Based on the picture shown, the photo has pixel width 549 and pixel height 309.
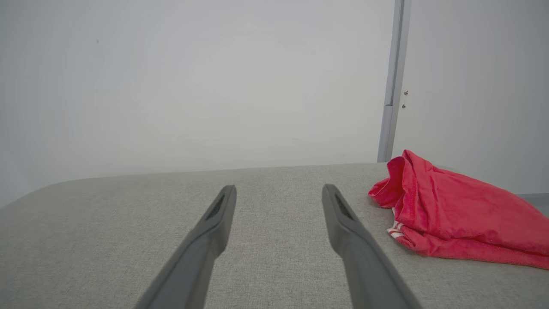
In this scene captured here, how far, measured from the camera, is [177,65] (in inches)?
22.92

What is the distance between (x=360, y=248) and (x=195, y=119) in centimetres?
64.4

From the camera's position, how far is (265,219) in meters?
0.310

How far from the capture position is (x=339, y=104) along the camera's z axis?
1.965 ft

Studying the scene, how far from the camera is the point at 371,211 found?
12.15 inches

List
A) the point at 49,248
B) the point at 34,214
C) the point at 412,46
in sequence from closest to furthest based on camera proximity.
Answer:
1. the point at 49,248
2. the point at 34,214
3. the point at 412,46

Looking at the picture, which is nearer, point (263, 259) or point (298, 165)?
point (263, 259)

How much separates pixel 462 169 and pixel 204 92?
2.785 feet

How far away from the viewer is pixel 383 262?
67 millimetres

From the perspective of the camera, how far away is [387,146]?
2.137 ft

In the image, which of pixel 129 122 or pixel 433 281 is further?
pixel 129 122

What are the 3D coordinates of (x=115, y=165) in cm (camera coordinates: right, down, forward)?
(-54.5, 3.8, 72.6)

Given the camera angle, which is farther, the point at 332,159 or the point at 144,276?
the point at 332,159

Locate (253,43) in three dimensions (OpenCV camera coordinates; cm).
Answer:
(-5.1, -28.8, 54.8)

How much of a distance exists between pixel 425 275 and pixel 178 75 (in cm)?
66.6

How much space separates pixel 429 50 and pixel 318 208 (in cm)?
56.3

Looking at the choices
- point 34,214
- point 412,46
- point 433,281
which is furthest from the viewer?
point 412,46

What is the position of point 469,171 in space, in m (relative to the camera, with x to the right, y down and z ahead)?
(0.644, 0.055, 0.678)

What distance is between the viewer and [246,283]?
0.749ft

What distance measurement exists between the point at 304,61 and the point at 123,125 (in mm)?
588

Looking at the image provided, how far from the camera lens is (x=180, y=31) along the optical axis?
54.5 centimetres

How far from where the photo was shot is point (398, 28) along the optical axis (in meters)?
0.537

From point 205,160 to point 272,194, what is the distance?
1.303ft
